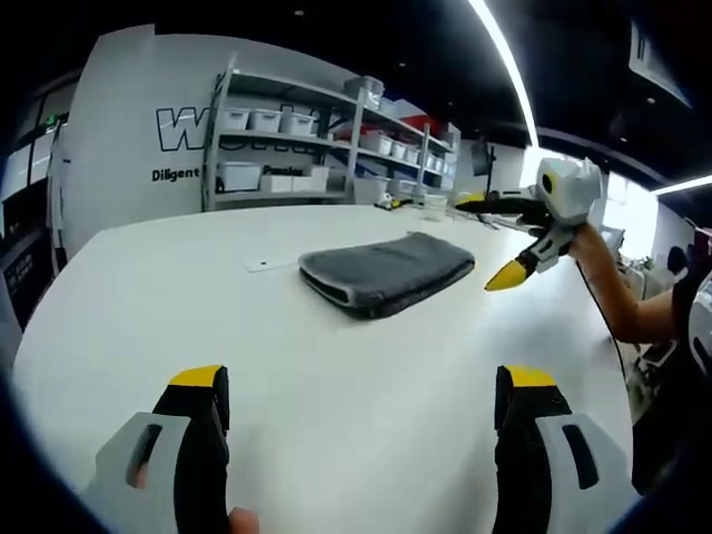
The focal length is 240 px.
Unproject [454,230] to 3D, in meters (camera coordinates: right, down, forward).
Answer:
(0.412, -0.159, 0.978)

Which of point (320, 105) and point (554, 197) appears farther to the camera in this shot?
point (320, 105)

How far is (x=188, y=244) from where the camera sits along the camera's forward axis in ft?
1.363

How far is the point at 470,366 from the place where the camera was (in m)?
0.204

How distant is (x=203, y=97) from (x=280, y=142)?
1139mm

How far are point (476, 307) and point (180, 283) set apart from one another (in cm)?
44.5

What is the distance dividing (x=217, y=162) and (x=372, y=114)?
1.972 metres

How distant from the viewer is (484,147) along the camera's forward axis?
175.9cm

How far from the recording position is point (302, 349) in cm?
20.5

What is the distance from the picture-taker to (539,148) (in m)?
4.099

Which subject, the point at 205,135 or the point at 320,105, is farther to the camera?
the point at 320,105

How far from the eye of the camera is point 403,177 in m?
4.226

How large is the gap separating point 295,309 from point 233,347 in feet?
0.306

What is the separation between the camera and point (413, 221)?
99.6 centimetres

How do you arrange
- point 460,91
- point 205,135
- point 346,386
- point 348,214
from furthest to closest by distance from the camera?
point 460,91 > point 205,135 > point 348,214 > point 346,386

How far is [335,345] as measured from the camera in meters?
0.219

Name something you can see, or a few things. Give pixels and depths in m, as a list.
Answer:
- white round table (277, 368): 0.178 m
- folded grey fluffy towel (385, 275): 0.322 m

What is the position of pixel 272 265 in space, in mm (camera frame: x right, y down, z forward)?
(-149, -2, 375)
